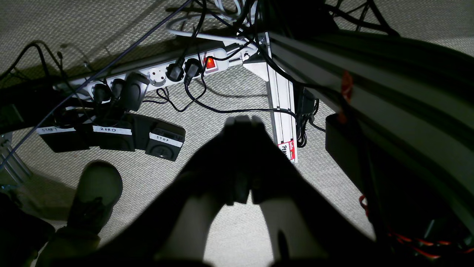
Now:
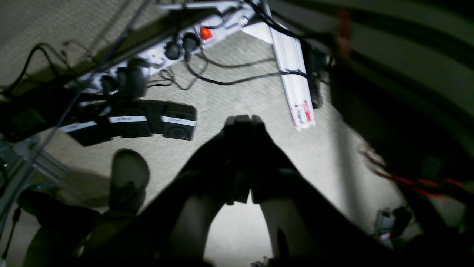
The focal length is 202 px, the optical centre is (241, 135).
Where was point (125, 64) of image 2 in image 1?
[124, 77]
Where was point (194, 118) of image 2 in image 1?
[182, 140]
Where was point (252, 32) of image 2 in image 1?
[251, 69]
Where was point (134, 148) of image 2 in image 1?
[111, 161]
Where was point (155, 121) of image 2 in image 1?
[141, 136]
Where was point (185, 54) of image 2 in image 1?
[185, 77]
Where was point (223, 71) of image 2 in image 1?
[219, 98]
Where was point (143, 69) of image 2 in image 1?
[142, 85]
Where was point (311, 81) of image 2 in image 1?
[299, 121]
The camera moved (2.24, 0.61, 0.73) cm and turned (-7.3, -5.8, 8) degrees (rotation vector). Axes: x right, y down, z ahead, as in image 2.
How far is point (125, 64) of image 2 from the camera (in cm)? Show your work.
In image 1: (124, 77)
Lens distortion: small
With the camera's turn undone = (124, 77) rotated by (7.3, 5.8, -8) degrees = (137, 68)
Parallax in x = 137 - 125 = 12 px
Pixels from centre = 137 - 241 = -104 px
Depth = (focal length * move right - pixels from centre * move ahead) / parallax = (202 * 2.24 - (-104) * 0.73) / 12 = (452.48 - (-75.92)) / 12 = 528.4 / 12 = 44.0 cm
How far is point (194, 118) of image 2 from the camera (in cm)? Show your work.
In image 1: (182, 140)
Lens distortion: small
With the camera's turn undone = (182, 140) rotated by (7.3, 5.8, -8) degrees = (203, 121)
Parallax in x = 203 - 194 = 9 px, too small to triangulate
Depth: about 58.5 cm
